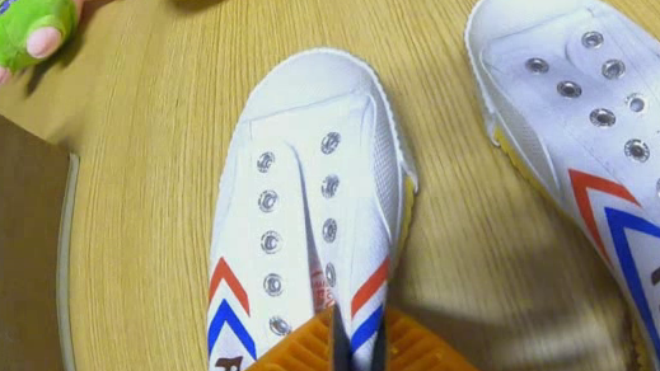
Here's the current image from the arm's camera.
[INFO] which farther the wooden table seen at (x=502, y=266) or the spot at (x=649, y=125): The wooden table seen at (x=502, y=266)
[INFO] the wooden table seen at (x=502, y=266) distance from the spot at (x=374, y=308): 6.6cm
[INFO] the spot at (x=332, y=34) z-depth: 24.6cm
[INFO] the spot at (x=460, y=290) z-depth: 16.4cm
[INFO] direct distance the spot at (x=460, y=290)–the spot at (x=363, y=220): 6.2cm
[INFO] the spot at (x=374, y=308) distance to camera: 12.8cm
